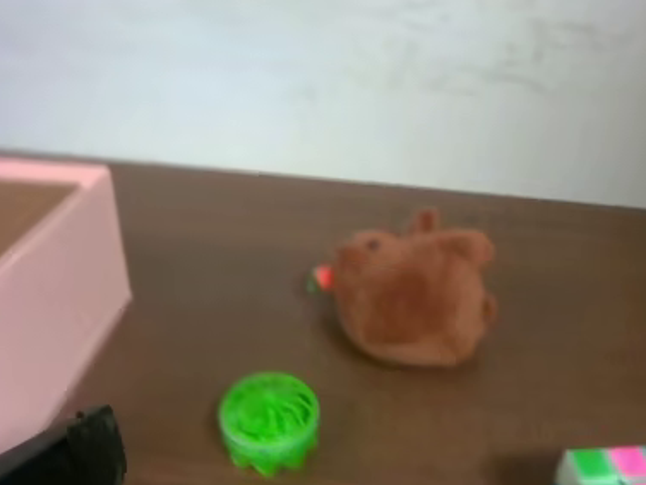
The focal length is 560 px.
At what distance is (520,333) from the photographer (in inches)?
15.93

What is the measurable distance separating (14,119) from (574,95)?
60.9cm

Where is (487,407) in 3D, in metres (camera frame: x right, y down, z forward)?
(0.104, 0.104, 0.342)

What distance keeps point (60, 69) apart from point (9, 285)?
0.415 metres

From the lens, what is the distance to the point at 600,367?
1.226 feet

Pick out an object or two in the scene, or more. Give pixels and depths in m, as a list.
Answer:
- brown plush (413, 295): 0.341 m
- green ridged wheel (268, 419): 0.303 m

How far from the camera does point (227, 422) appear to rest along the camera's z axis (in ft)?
0.987

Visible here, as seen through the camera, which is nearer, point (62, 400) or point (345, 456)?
point (345, 456)

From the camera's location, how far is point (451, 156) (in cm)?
60.5

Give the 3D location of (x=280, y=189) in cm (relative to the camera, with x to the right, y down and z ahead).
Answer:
(-4.4, -5.7, 60.7)

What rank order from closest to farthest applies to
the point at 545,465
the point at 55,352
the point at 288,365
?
1. the point at 545,465
2. the point at 55,352
3. the point at 288,365

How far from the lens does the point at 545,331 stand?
1.335ft

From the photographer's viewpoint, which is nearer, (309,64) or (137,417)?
(137,417)

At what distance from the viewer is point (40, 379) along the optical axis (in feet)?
1.036

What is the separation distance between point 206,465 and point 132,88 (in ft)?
1.456

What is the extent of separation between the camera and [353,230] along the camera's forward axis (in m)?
0.536

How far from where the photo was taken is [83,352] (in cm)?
36.5

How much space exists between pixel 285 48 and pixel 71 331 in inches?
14.06
